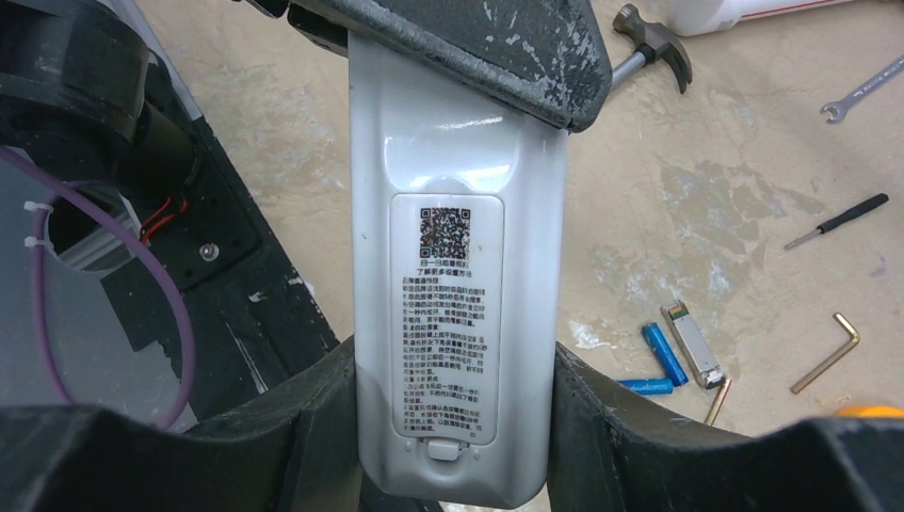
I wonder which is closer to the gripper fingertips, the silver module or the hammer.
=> The silver module.
